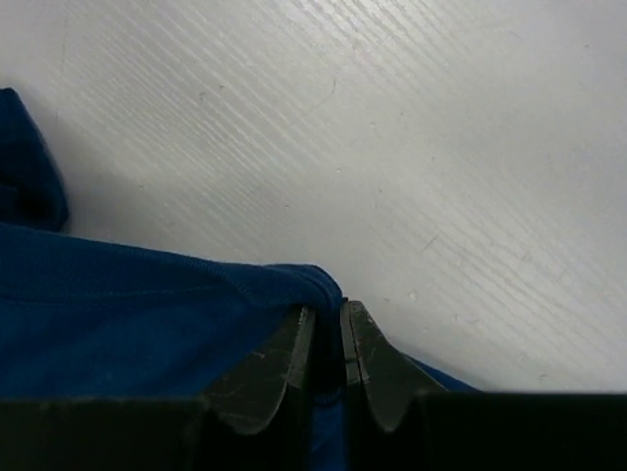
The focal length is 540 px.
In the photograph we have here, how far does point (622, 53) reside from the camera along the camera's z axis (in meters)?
0.192

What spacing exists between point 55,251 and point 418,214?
0.421 feet

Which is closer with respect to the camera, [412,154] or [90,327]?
[90,327]

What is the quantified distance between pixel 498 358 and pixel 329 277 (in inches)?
2.98

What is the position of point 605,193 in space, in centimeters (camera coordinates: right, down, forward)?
(11.1, -1.6, 19.9)

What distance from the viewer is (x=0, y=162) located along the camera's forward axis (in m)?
0.204

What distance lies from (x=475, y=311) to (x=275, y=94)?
11.3 centimetres

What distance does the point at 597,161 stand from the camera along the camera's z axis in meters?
0.198

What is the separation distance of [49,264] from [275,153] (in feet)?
0.286

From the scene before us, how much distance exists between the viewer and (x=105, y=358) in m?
0.182

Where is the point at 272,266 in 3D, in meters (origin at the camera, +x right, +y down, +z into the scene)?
(-0.016, 0.012, 0.208)

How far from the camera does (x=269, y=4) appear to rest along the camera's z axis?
0.197 metres

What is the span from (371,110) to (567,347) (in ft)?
0.395

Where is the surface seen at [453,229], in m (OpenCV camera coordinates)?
(0.054, -0.002, 0.204)

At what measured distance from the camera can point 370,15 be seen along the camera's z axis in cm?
19.5

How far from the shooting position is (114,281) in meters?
0.174

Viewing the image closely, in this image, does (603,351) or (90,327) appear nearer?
(90,327)

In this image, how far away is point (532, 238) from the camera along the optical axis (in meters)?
0.203

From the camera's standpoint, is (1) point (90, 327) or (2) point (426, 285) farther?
(2) point (426, 285)

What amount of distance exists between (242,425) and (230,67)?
6.42 inches

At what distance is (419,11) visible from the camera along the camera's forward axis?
194 mm
